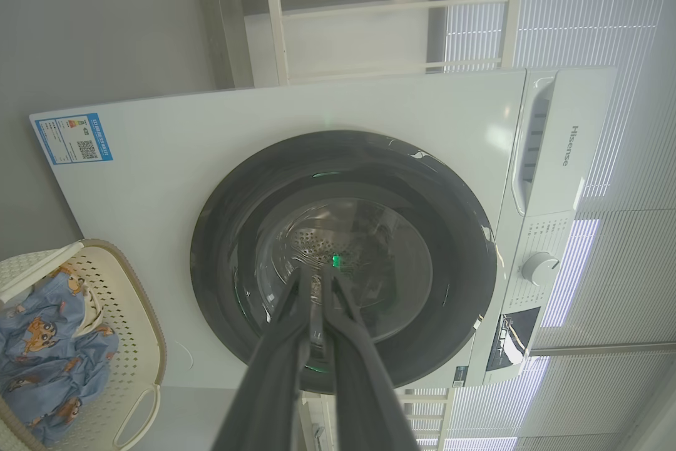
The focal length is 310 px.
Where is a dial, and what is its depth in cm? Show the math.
Location: (539, 268)
Endpoints: (532, 283), (549, 254)
Span in pixels = sqrt((549 - 532)^2 + (283 - 254)^2) = 34 px
Actual span ≈ 5.4 cm
Depth = focal length * actual span / span in pixels = 310 * 5.4 / 34 = 49.2 cm
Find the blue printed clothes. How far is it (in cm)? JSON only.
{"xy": [49, 356], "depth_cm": 40.6}
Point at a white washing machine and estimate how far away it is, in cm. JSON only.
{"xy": [174, 187], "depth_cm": 47.2}
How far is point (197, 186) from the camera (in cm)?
46.9
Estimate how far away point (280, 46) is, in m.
1.10
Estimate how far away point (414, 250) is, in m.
0.51
